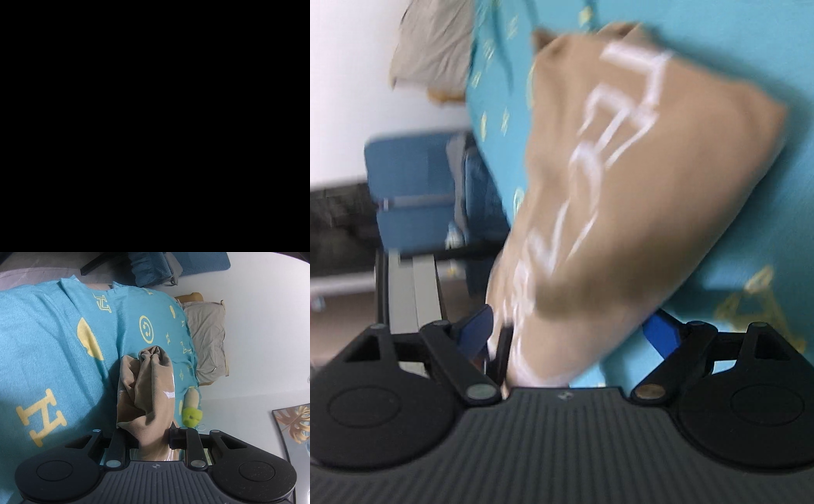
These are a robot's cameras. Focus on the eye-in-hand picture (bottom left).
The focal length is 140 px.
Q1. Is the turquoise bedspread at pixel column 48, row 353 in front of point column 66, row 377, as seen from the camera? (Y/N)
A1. Y

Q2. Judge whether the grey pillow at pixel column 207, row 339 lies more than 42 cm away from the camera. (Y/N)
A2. Y

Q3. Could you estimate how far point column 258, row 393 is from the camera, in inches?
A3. 51.5 in

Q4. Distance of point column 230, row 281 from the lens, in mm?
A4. 856 mm

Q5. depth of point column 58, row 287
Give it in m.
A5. 0.120 m

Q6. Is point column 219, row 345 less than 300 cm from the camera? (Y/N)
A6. Y

